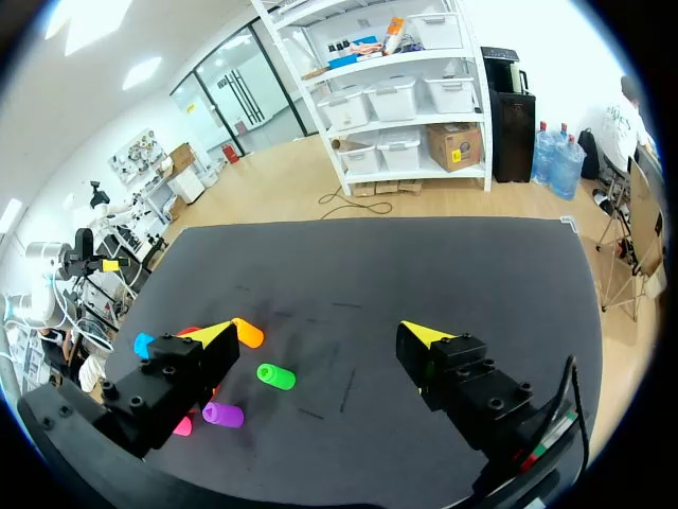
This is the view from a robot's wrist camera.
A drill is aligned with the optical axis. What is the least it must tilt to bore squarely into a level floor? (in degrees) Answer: 44 degrees.
